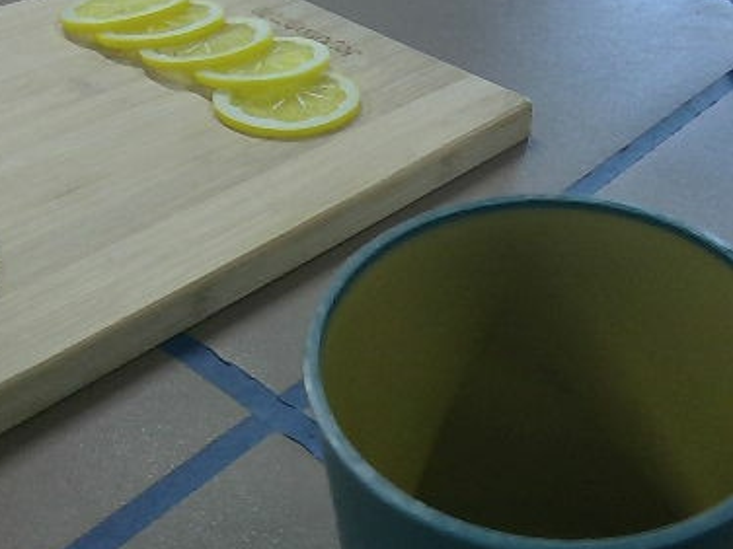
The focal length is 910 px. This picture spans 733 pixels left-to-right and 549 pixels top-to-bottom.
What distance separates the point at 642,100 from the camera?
0.418 m

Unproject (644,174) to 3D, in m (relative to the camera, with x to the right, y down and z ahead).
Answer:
(0.114, -0.042, 0.367)

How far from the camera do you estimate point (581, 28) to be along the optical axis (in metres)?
0.481

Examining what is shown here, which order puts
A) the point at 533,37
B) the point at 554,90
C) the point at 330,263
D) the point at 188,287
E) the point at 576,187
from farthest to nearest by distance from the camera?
the point at 533,37 → the point at 554,90 → the point at 576,187 → the point at 330,263 → the point at 188,287

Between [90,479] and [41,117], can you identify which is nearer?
[90,479]

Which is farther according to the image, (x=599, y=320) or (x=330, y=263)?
(x=330, y=263)

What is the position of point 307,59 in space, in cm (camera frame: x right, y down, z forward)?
(-2.5, -9.1, 39.6)

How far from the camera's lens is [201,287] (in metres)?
0.292

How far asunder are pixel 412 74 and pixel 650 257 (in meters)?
0.245

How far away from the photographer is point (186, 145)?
357 millimetres

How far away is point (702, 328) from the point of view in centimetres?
17.0

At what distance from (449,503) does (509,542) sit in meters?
0.096

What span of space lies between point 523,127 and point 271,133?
0.106m

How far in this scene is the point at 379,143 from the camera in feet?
1.173

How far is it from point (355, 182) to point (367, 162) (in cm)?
1.4

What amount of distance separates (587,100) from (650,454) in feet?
0.855

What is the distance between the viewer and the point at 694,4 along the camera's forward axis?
50.8cm

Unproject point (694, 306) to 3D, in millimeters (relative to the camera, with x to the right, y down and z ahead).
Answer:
(63, 6, 170)

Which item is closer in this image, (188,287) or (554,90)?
(188,287)

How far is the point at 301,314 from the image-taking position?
301 mm

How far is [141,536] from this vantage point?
234mm

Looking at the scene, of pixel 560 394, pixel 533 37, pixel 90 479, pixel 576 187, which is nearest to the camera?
pixel 560 394

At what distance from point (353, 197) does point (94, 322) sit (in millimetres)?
100
